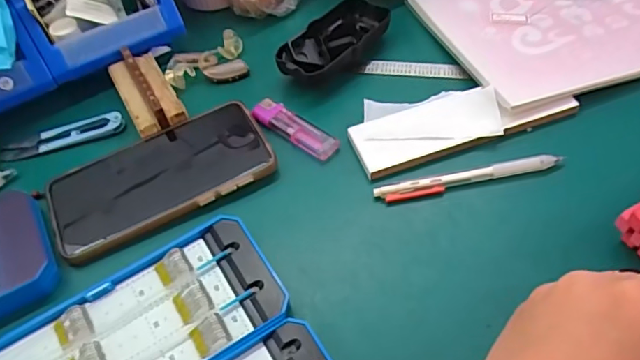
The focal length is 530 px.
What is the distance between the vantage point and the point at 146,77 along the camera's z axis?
0.455 metres

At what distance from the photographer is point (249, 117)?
1.408 ft

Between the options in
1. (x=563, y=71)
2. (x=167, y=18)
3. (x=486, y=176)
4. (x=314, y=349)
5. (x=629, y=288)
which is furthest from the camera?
(x=167, y=18)

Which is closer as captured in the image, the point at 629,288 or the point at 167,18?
the point at 629,288

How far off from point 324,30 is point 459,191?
208 millimetres

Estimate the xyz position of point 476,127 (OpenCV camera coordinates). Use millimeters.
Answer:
(119, -40, 403)

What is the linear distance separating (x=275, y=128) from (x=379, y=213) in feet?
0.380

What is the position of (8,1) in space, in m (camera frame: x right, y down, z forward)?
(-0.260, -0.149, 0.440)

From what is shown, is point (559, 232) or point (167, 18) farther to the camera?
point (167, 18)

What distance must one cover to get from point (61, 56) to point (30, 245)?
7.12 inches

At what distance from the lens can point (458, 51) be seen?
45.3 cm

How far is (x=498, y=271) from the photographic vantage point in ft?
1.129

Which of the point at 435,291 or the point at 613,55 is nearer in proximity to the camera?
the point at 435,291

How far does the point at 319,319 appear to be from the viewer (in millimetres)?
333

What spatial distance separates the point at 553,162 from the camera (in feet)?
1.265

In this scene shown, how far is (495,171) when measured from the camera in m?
0.384

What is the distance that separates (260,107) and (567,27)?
0.283 m

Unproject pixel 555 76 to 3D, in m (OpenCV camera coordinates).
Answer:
(0.191, -0.084, 0.430)

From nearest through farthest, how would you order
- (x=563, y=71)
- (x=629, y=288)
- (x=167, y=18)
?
(x=629, y=288), (x=563, y=71), (x=167, y=18)

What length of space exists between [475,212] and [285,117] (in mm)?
169

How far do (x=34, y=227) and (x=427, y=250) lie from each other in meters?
0.275

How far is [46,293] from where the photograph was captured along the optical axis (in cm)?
35.5

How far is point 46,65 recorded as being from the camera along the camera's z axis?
453mm
